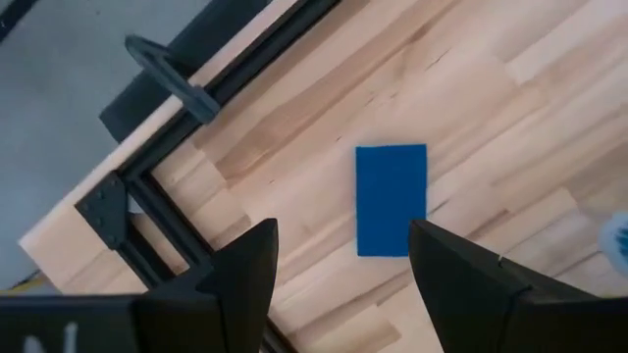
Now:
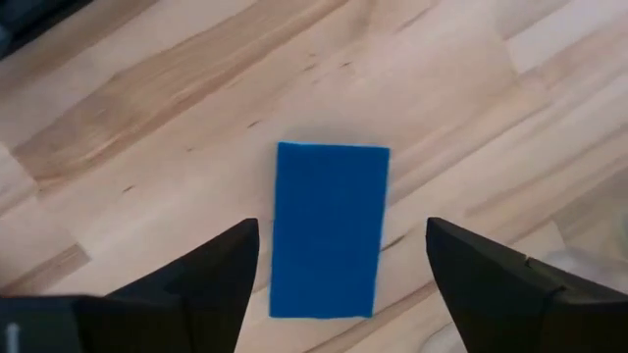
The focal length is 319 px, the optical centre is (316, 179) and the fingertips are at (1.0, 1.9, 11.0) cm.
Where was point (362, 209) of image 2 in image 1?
[411, 185]
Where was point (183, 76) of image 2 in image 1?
[297, 115]
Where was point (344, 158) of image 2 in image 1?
[397, 154]
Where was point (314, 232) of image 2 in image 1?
[381, 202]
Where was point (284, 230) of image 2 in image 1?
[362, 203]
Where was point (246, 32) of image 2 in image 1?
[330, 86]
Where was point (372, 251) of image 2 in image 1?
[421, 212]
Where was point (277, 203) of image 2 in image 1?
[357, 185]
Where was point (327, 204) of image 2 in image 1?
[388, 184]
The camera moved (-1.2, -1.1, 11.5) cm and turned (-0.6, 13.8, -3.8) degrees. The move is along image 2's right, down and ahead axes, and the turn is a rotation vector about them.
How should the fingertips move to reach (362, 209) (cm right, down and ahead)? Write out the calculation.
Match in image 1: (411, 185)
Lens distortion: small
With the camera's turn undone = (411, 185) rotated by (0.6, -13.8, 3.8) degrees = (331, 185)
Parallax in x = 331 - 362 = -31 px
Pixels from centre = 331 - 316 = 15 px
Depth = (focal length · move right - pixels from centre · move ahead) / parallax = (319 · (-1.2) - 15 · 11.5) / (-31) = (-382.8 - 172.5) / (-31) = -555.3 / (-31) = 17.9 cm
Right of the camera = (x - centre x) · depth / focal length = (362 - 316) · 17.9 / 319 = 2.6 cm
Down from the camera = (y - centre y) · depth / focal length = (209 - 179) · 17.9 / 319 = 1.7 cm
Offset = (right, down, depth) - fingertips = (2.6, 1.7, 17.9) - (1.0, 1.9, 11.0) = (1.6, -0.2, 6.9) cm
Between the fingers? no
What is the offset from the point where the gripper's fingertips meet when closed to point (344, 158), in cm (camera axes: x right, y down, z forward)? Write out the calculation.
Match in image 1: (397, 154)
Lens distortion: small
With the camera's turn undone = (397, 154) rotated by (0.6, -13.8, 3.8) degrees = (320, 154)
Parallax in x = 320 - 344 = -24 px
Pixels from centre = 320 - 316 = 4 px
Depth = (focal length · move right - pixels from centre · move ahead) / parallax = (319 · (-1.2) - 4 · 11.5) / (-24) = (-382.8 - 46) / (-24) = -428.8 / (-24) = 17.9 cm
Right of the camera = (x - centre x) · depth / focal length = (344 - 316) · 17.9 / 319 = 1.6 cm
Down from the camera = (y - centre y) · depth / focal length = (158 - 179) · 17.9 / 319 = -1.2 cm
Offset = (right, down, depth) - fingertips = (1.6, -1.2, 17.9) - (1.0, 1.9, 11.0) = (0.6, -3.1, 6.9) cm
Between the fingers? no
